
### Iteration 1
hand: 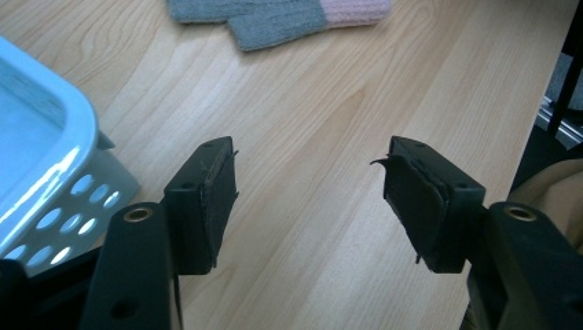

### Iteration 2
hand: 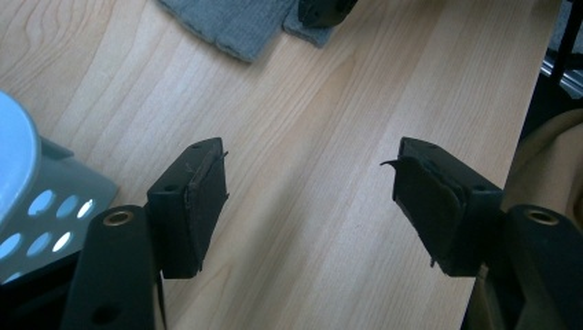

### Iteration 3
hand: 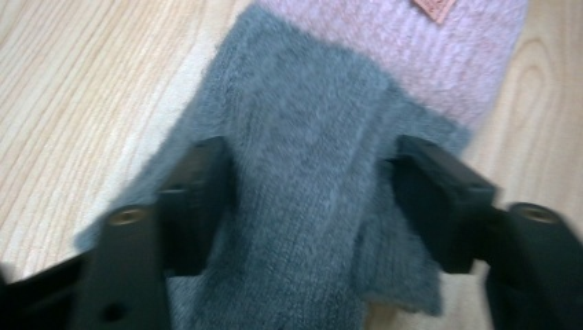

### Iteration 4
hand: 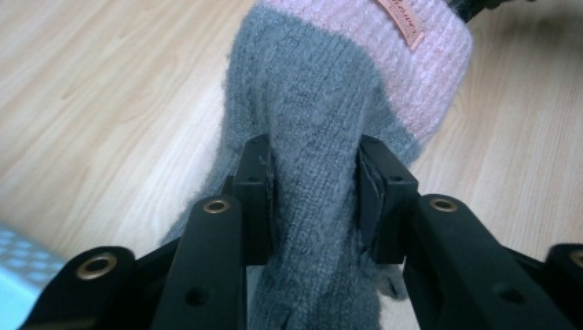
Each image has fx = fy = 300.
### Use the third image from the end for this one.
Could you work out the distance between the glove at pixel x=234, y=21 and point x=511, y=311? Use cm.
17.3 cm.

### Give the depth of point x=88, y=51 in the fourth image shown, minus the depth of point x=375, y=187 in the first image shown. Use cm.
8.9 cm.

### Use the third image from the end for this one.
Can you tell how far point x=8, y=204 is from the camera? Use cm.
6.8 cm.

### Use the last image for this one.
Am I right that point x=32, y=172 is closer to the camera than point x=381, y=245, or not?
Nope.

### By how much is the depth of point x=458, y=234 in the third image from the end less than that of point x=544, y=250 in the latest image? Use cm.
12.9 cm.

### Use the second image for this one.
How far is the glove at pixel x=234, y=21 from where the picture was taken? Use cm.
16.9 cm.

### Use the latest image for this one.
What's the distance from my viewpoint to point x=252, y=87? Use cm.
11.4 cm.

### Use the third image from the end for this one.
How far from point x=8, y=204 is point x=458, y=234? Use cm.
10.7 cm.

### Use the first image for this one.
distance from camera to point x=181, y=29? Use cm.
20.0 cm.

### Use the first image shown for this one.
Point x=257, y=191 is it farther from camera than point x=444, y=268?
Yep.

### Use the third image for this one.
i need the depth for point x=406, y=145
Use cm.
9.3 cm.

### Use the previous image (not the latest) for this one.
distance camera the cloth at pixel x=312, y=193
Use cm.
9.2 cm.

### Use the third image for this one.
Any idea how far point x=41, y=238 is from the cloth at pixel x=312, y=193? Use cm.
10.2 cm.

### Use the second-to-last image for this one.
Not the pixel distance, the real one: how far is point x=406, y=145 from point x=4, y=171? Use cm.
14.9 cm.

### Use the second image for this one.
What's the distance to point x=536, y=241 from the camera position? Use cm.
6.1 cm.

